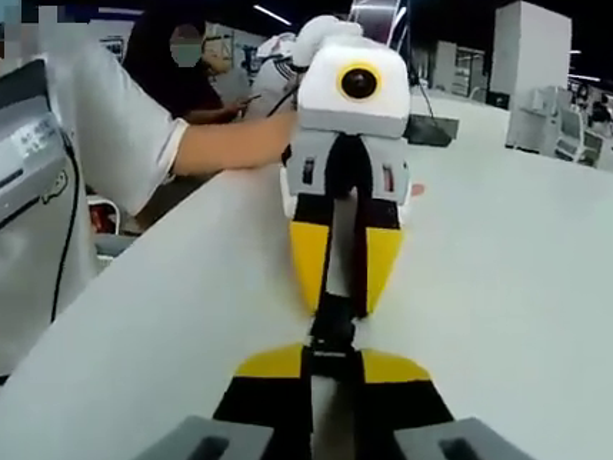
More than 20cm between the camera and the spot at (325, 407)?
no
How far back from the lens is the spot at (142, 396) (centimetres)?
10.6cm
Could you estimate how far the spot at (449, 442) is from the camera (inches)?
2.1in
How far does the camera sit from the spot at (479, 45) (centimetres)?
396.3cm
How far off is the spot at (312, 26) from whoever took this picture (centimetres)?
18.9cm
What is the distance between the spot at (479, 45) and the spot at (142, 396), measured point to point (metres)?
5.959m
